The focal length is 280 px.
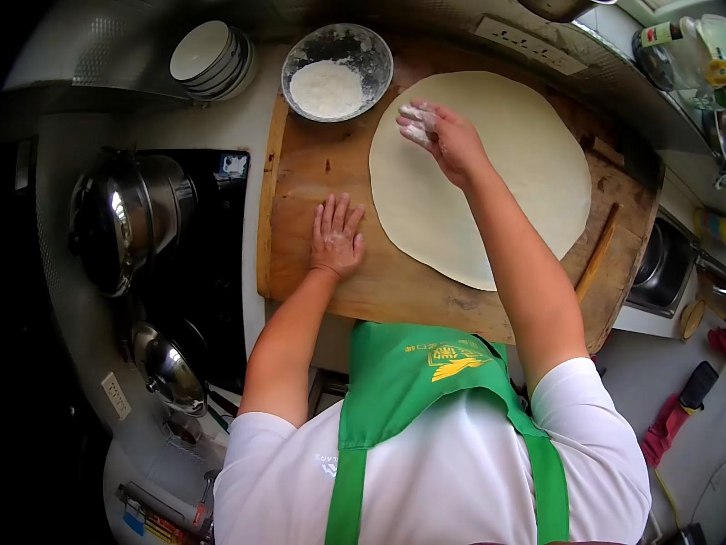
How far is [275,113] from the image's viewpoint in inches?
18.88

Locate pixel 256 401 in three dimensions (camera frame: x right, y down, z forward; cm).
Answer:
(-13.5, 15.8, 30.4)

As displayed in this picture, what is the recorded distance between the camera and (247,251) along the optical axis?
25.85 inches

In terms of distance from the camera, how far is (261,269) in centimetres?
62.0

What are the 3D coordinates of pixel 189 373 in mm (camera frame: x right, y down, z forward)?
(-471, 267, 608)

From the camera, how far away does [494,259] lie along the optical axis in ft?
1.14

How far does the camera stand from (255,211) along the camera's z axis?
62.2 cm

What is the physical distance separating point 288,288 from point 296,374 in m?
0.31

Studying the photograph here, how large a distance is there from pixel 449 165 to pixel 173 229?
553mm

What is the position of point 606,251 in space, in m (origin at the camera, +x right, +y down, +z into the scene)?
(0.560, -0.049, 0.465)

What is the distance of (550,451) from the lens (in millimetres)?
164

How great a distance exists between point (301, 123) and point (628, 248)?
0.83 m

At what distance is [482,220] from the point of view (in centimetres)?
34.9

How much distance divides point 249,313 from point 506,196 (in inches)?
26.63

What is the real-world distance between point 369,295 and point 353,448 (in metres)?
0.39

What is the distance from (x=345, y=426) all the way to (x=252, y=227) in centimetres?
52.2

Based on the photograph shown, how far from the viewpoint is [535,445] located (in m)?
0.18

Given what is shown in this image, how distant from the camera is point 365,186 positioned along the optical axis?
0.52 m
